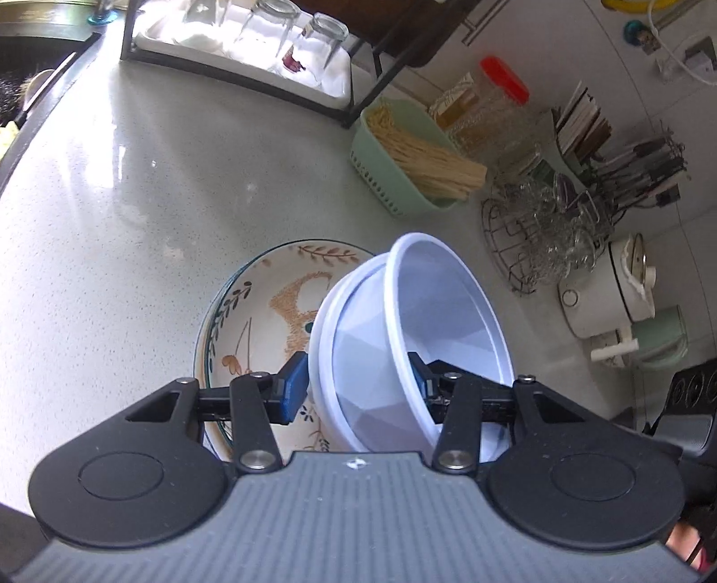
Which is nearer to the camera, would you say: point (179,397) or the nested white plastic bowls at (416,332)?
point (179,397)

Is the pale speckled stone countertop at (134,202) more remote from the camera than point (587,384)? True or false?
false

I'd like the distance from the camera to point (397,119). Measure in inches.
approx. 13.9 inches

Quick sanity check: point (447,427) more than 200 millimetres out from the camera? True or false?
false

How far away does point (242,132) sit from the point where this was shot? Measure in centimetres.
approx. 28.9 centimetres

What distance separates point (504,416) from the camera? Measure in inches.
approx. 3.6 inches

